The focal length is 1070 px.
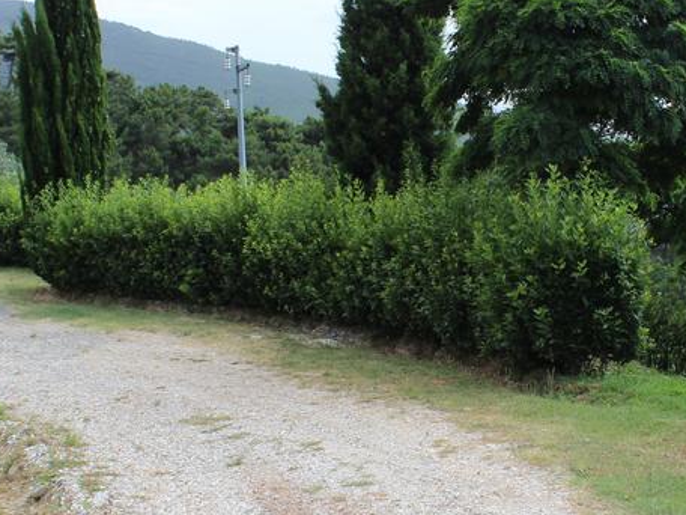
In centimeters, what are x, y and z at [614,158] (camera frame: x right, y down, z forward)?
(373, -136, 1443)

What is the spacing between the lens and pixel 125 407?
1005 centimetres

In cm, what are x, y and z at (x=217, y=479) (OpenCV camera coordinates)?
(-86, 154, 752)

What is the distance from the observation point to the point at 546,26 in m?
13.6

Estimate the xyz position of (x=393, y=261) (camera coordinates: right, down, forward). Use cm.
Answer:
(58, 4, 1209)

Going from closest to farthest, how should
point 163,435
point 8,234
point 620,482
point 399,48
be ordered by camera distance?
point 620,482 < point 163,435 < point 399,48 < point 8,234

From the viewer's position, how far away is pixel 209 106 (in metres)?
49.5

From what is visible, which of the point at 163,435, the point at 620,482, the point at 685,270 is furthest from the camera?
the point at 685,270

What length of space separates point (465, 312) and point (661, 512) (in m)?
5.24

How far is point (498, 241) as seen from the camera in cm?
1062

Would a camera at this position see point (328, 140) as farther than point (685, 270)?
Yes

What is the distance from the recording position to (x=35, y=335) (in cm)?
1470

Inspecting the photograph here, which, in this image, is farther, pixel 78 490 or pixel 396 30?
pixel 396 30

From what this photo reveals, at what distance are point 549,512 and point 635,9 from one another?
932 cm

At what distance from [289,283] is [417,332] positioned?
2555 millimetres

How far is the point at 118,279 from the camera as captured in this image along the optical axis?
17.7m

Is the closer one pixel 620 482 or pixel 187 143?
pixel 620 482

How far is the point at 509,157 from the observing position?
14.4 metres

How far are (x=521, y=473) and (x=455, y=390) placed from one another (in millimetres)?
3107

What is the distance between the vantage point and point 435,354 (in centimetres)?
1191

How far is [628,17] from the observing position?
13.6m

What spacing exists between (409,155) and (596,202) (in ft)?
25.4

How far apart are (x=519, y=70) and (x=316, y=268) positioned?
3.71 meters
